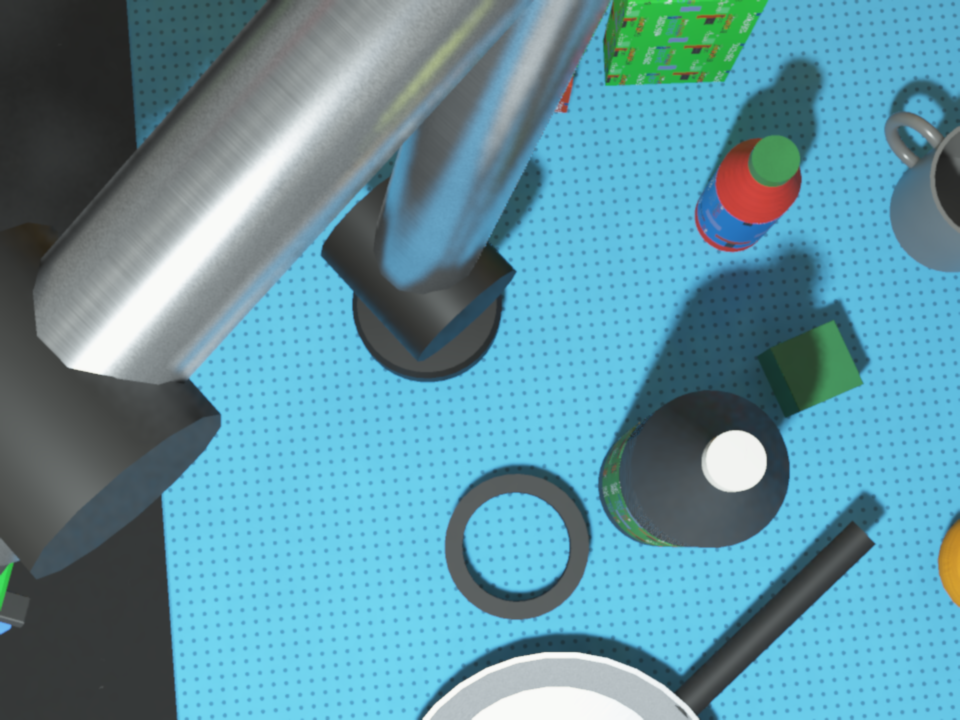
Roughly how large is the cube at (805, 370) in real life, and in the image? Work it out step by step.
True size ≈ 6.0 cm
Opposite edges: (771, 386), (848, 351)
Size in pixels = √((848 - 771)² + (386 - 351)²) = 85 px
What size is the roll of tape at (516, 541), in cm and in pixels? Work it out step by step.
True size ≈ 10.0 cm
Opposite edges: (516, 474), (516, 619)
Size in pixels = 619 - 474 = 145 px
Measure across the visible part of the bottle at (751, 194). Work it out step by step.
True size ≈ 5.2 cm
Opposite edges: (718, 167), (780, 217)
Size in pixels = √((780 - 718)² + (217 - 167)²) = 80 px
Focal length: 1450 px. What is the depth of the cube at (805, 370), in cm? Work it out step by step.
Distance from the camera = focal length × true size / size in pixels = 1450 × 6.0 / 85 = 102.4 cm
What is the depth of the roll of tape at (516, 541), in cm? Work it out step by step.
Distance from the camera = focal length × true size / size in pixels = 1450 × 10.0 / 145 = 100.0 cm
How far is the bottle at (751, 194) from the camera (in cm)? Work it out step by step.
Distance from the camera = focal length × true size / size in pixels = 1450 × 5.2 / 80 = 94.2 cm
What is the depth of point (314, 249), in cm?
105.9
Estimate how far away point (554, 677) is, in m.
1.003
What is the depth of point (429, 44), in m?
0.438
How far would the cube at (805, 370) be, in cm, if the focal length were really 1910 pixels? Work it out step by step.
Distance from the camera = focal length × true size / size in pixels = 1910 × 6.0 / 85 = 134.8 cm
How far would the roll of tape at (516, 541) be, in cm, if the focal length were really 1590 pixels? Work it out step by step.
Distance from the camera = focal length × true size / size in pixels = 1590 × 10.0 / 145 = 109.7 cm
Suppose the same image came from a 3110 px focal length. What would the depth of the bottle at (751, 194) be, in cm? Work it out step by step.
Distance from the camera = focal length × true size / size in pixels = 3110 × 5.2 / 80 = 202.2 cm
